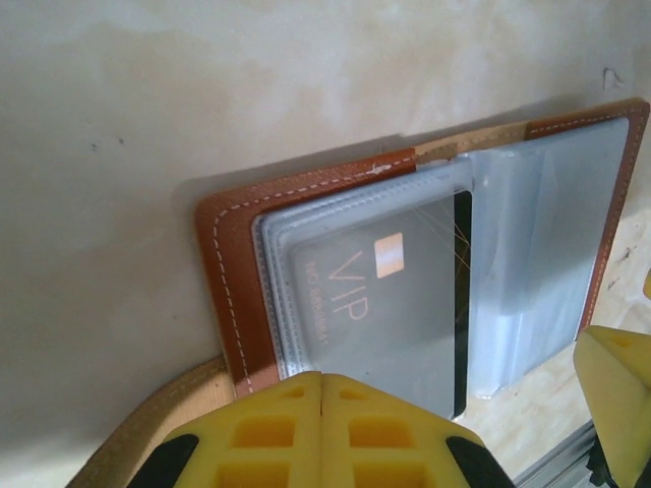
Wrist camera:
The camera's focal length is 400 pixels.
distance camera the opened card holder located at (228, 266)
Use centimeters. 8.7
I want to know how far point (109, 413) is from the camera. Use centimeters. 9.1
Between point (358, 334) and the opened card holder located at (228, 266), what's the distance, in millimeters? 42
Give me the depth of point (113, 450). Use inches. 3.5
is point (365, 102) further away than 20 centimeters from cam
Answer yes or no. No
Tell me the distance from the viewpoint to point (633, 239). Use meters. 0.199
